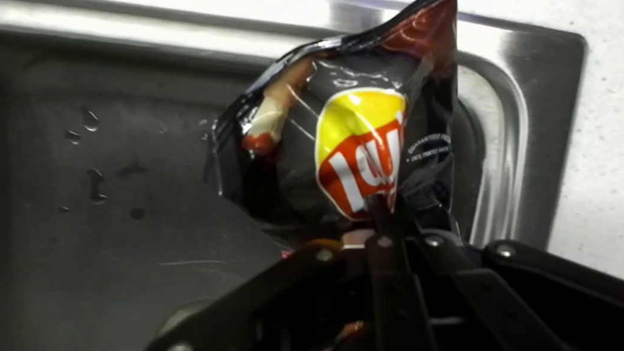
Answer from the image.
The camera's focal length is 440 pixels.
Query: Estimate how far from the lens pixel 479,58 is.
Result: 263 millimeters
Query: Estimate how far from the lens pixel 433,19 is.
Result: 158 millimeters
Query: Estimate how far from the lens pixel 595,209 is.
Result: 296 millimeters
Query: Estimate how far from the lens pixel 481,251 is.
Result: 132 millimeters
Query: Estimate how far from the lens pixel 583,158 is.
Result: 289 millimeters
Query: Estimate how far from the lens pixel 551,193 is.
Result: 287 millimeters
